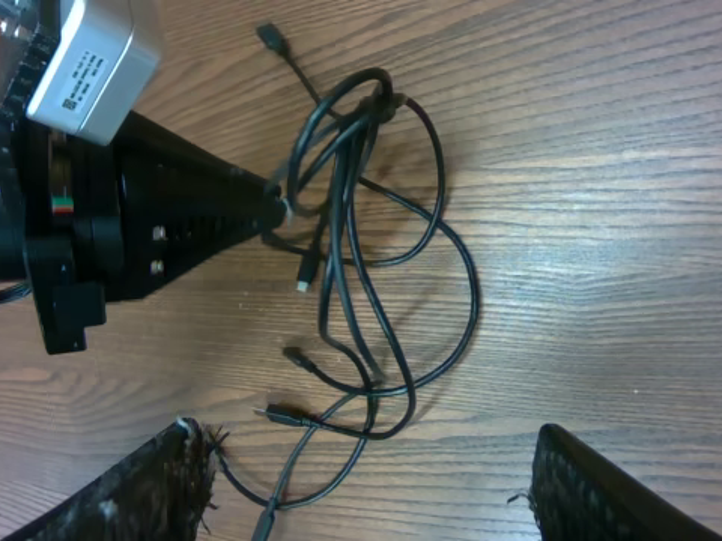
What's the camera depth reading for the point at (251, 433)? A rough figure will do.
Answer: It's about 16 inches away.
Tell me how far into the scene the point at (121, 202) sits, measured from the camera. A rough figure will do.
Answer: About 7 inches.
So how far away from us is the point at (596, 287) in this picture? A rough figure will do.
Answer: It's roughly 11 inches from the lens.
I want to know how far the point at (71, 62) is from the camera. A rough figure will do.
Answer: 5 inches or so.
